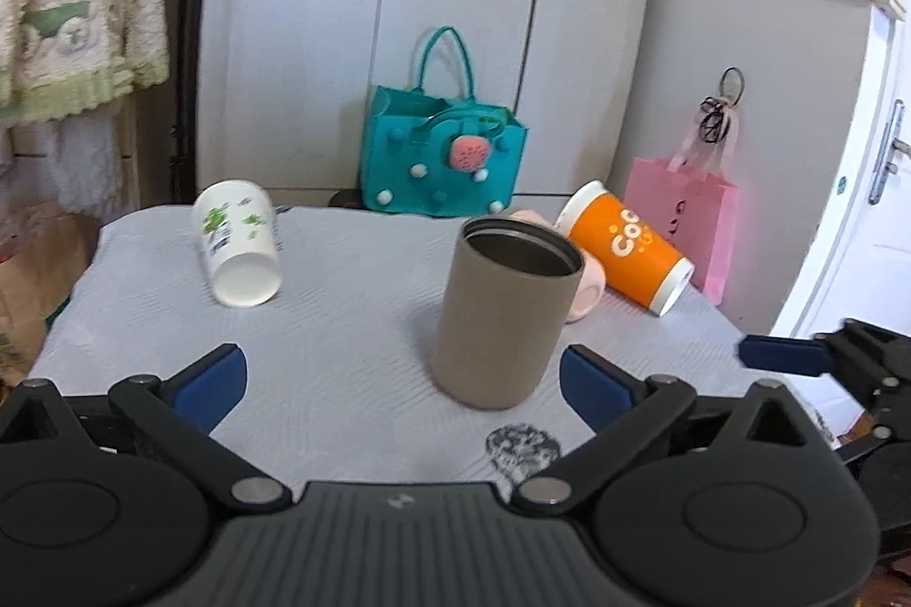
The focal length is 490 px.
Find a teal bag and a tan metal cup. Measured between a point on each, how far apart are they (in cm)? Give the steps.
Teal bag: pixel (433, 156), depth ≈ 86.5 cm
Tan metal cup: pixel (514, 280), depth ≈ 24.2 cm
Gap in the image plane ≈ 16.1 cm
Depth gap = 86.5 - 24.2 = 62.3 cm
Distance = sqrt(gap in the image plane^2 + depth gap^2) = sqrt(16.1^2 + 62.3^2) = 64.3 cm
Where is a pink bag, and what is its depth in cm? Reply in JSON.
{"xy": [685, 197], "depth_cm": 91.3}
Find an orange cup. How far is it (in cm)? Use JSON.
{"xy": [645, 269], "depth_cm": 40.9}
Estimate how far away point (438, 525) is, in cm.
5.3
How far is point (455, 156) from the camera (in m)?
0.850
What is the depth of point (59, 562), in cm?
3.8
